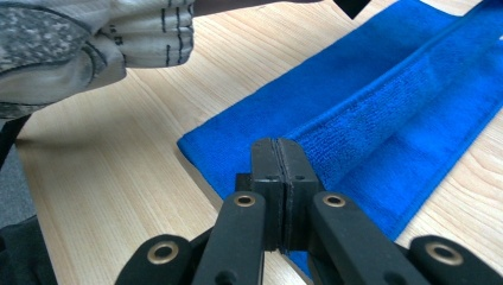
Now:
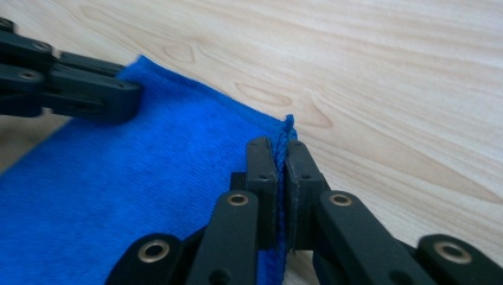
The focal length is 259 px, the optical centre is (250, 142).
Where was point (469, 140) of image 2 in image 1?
out of view
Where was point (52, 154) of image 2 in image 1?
[355, 39]
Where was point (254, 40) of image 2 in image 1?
[453, 12]
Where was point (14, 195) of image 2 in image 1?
[347, 49]
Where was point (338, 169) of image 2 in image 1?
out of view
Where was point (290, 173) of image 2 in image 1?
on the gripper
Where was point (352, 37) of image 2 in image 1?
out of view
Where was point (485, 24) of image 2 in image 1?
out of view
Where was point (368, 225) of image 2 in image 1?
on the gripper
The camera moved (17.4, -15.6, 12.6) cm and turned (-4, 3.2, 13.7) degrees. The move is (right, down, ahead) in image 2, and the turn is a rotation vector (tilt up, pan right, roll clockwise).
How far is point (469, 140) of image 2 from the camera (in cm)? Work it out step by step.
In image 1: out of view, so can't triangulate
Depth ≈ 11.4 cm
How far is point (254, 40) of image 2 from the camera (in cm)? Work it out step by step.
In image 1: (453, 12)
Lens distortion: small
With the camera's turn undone = (453, 12) rotated by (4, -3.2, -13.7) degrees = (401, -50)
Shift in x = 401 − 254 = 147 px
Pixels from centre = 401 − 250 = 151 px
Depth = (focal length × move right − pixels from centre × move ahead) ÷ shift = (259 × 17.4 − 151 × 12.6) ÷ 147 = (4506.6 − 1902.6) ÷ 147 = 2604 ÷ 147 = 17.7 cm
